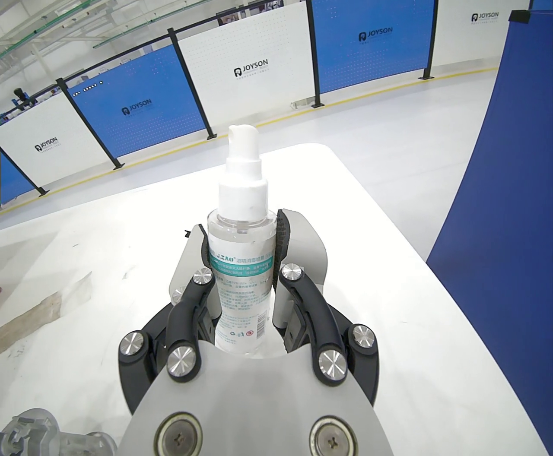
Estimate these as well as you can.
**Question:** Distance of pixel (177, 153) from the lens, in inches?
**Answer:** 104.8 in.

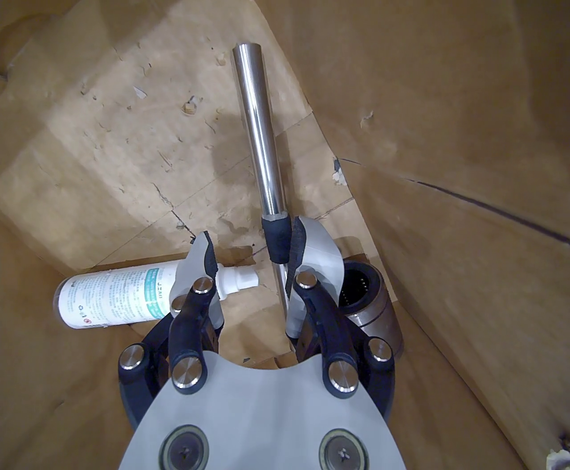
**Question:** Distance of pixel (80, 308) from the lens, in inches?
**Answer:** 5.4 in.

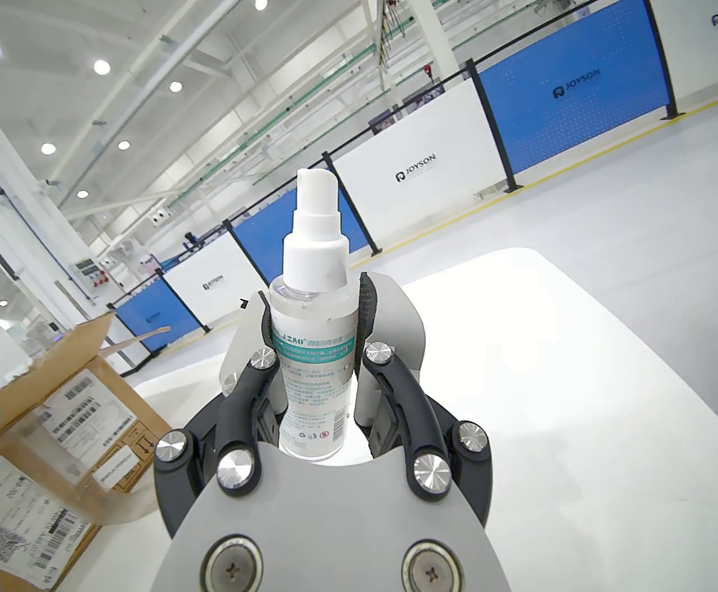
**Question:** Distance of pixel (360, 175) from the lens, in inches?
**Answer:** 110.7 in.

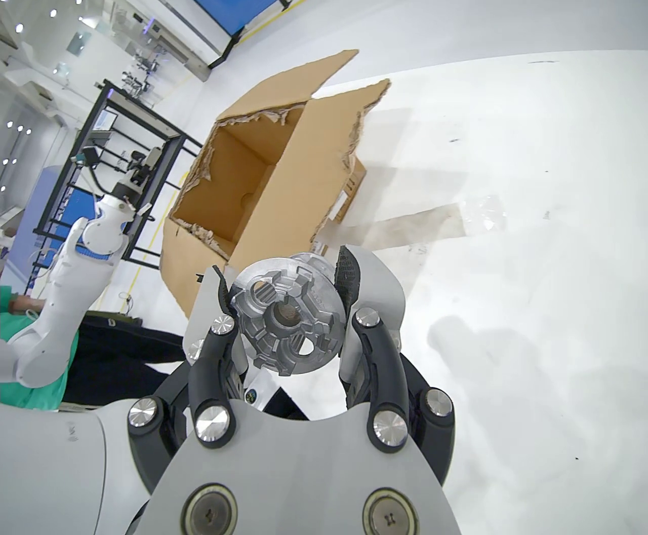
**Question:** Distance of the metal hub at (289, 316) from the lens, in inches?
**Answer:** 4.6 in.

